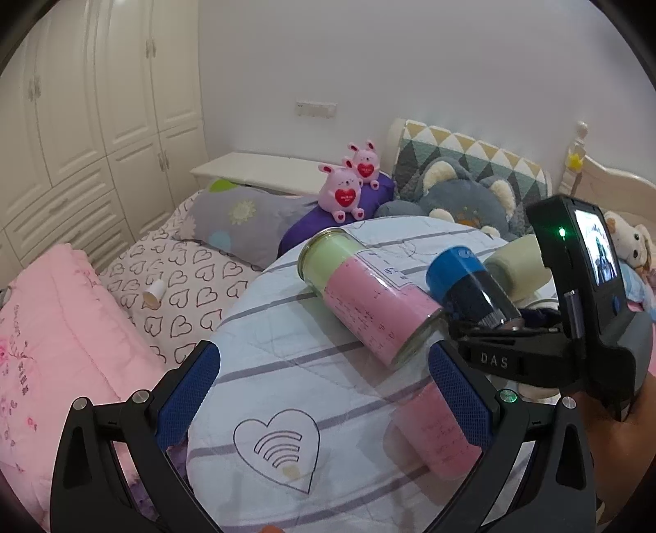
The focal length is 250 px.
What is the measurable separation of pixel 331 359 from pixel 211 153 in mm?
1908

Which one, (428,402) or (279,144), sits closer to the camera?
(428,402)

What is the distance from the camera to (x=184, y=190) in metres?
1.593

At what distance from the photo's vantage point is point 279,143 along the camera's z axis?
135.9 centimetres

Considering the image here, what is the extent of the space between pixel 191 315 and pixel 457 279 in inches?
30.58

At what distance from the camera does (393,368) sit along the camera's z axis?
0.200 meters

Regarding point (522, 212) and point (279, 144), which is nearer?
point (522, 212)

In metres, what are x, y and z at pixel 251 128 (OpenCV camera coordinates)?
(-0.440, -0.878, 1.364)

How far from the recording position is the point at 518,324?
165mm

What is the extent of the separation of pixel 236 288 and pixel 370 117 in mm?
970

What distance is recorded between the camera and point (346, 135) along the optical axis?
3.788 feet

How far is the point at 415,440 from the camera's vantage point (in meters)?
0.142

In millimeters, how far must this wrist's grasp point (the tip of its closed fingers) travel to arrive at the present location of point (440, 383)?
65

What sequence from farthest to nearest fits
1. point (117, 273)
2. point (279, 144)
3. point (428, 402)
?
point (279, 144)
point (117, 273)
point (428, 402)

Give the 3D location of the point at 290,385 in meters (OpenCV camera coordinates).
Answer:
(-0.025, 0.094, 0.187)

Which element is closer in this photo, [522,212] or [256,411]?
[256,411]

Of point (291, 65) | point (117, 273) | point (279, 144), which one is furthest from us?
point (279, 144)

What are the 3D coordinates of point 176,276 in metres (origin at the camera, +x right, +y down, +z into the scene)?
(-0.567, 0.029, 0.863)

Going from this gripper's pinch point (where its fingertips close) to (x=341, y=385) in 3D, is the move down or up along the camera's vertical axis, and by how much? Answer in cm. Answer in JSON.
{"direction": "down", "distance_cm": 5.9}

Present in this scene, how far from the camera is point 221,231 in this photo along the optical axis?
0.955 metres

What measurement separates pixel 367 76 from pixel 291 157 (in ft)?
2.161

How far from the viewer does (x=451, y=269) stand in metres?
0.225

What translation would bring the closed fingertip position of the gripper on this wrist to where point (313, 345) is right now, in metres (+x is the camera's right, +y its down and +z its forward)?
(-0.008, 0.033, 0.086)

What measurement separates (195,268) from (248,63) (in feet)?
4.010

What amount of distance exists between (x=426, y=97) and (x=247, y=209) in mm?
922

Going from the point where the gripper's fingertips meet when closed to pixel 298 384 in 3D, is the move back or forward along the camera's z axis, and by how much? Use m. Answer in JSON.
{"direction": "forward", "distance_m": 0.057}

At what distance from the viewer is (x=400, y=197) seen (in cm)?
93.3
